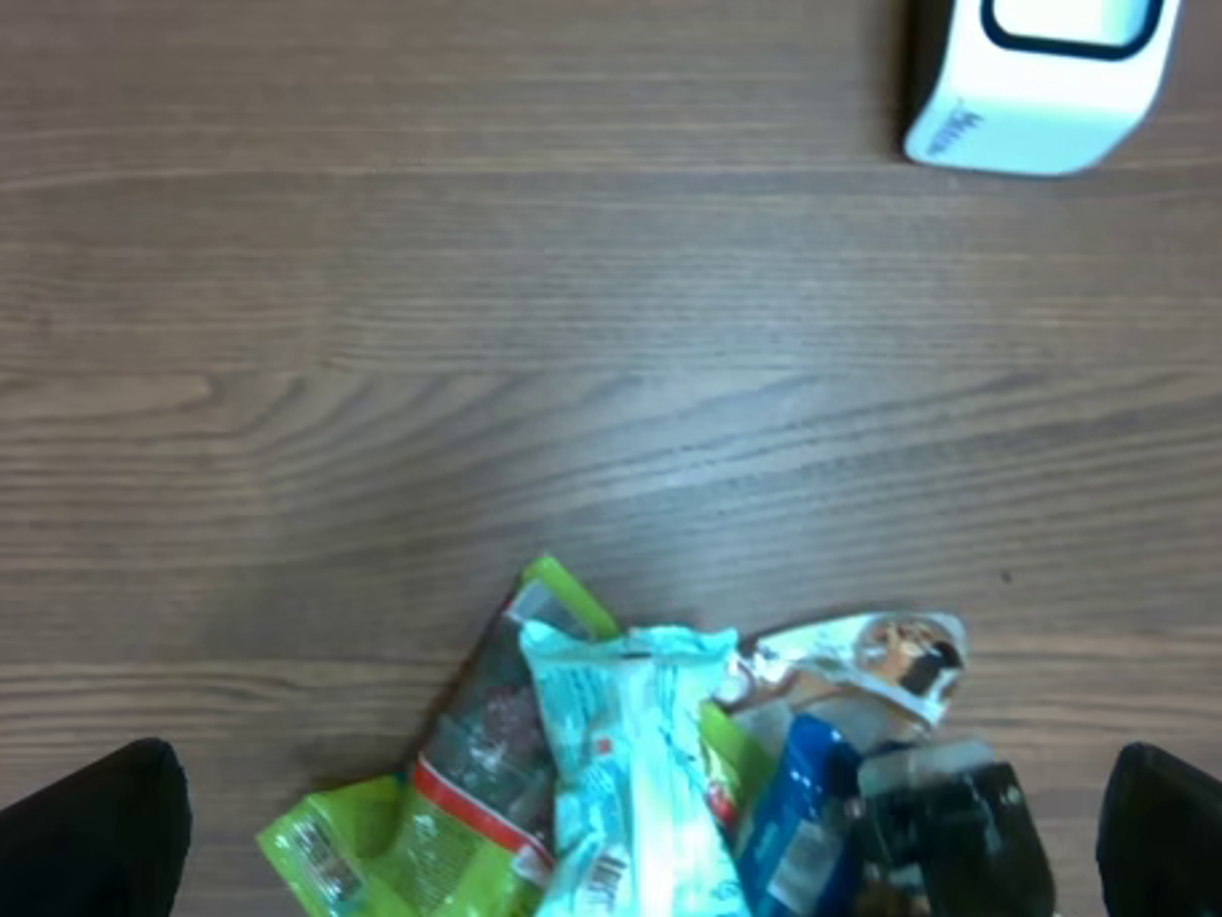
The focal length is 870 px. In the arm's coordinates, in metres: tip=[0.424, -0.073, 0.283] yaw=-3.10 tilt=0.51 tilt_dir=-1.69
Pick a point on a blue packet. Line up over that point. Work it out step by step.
Blue packet: at (799, 870)
Spot straight below the gripper: (570, 595)
Gap right in the image ≈ 0.089 m
Gap up in the image ≈ -0.103 m
Image right, in the arm's axes = (cos(yaw), sin(yaw)) = (cos(-3.10), sin(-3.10)) = (-0.999, -0.042)
Image up, in the arm's axes = (-sin(yaw), cos(yaw)) = (0.042, -0.999)
Move = gap right * image right + gap up * image up = 0.089 * (-0.999, -0.042) + (-0.103) * (0.042, -0.999) = (-0.093, 0.099) m
New position = tip + move = (0.424, -0.073) + (-0.093, 0.099) = (0.331, 0.026) m
Distance to move = sqrt((-0.093)^2 + 0.099^2) = 0.136 m
Lined up before the move (within 0.02 m)? 0.136 >= 0.02, so no
